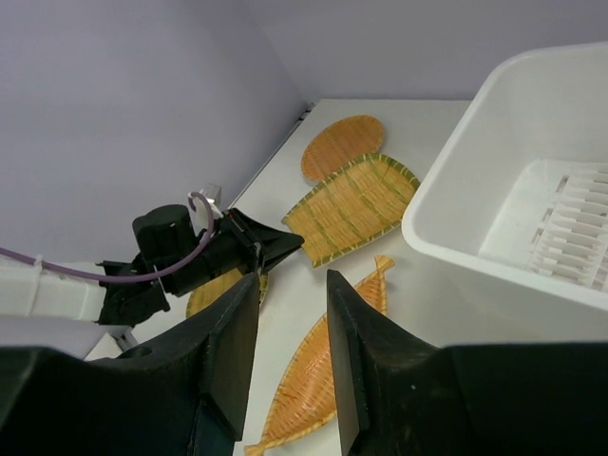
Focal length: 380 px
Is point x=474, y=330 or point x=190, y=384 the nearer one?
Point x=190, y=384.
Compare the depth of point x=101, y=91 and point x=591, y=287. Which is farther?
That would be point x=101, y=91.
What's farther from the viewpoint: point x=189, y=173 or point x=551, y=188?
That would be point x=189, y=173.
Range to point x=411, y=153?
Maybe 25.8 in.
